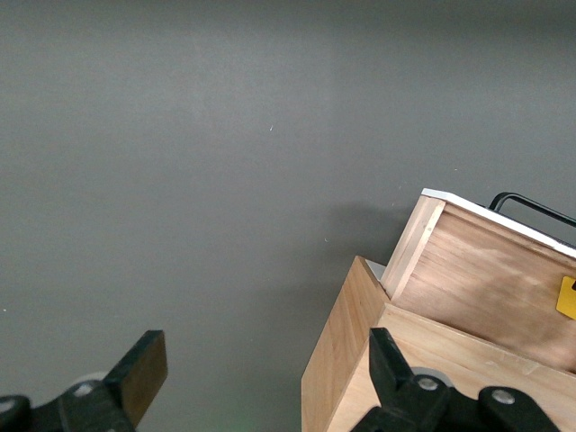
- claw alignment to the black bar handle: 0.259m to the right, then 0.063m up
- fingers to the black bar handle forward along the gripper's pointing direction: 0.258m
